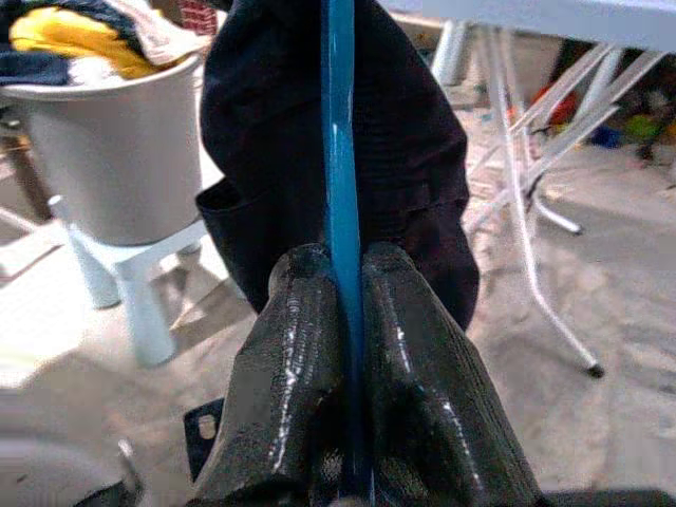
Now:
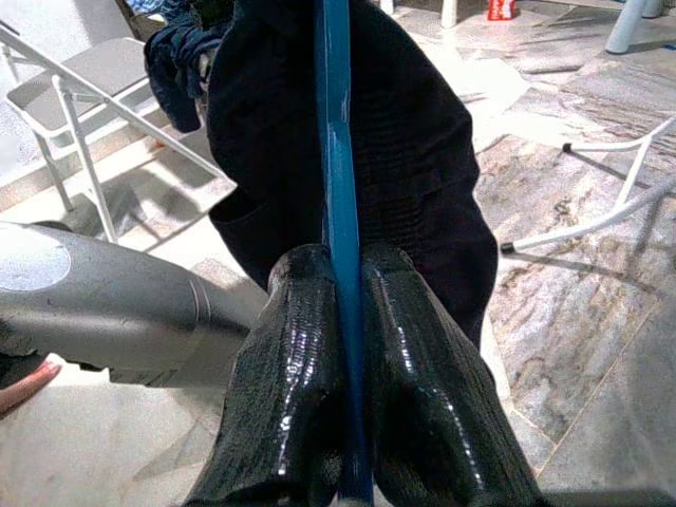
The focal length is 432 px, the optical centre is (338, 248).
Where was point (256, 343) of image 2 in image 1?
on the gripper
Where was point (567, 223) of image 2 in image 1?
hidden
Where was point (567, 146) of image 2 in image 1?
hidden
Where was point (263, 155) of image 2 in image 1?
moved
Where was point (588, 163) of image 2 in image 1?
hidden
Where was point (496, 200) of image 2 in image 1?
hidden
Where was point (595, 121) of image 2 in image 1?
hidden
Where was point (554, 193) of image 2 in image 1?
hidden
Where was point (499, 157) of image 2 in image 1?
hidden
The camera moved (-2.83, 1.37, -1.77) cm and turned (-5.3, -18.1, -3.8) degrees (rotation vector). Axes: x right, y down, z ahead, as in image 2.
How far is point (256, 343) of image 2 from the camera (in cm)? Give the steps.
Same point in image 1: it moves with the camera, so can't triangulate
Depth by eye ≈ 6.5 cm
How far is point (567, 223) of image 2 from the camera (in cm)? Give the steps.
Same point in image 1: hidden, so can't triangulate
Depth by eye ≈ 111.6 cm
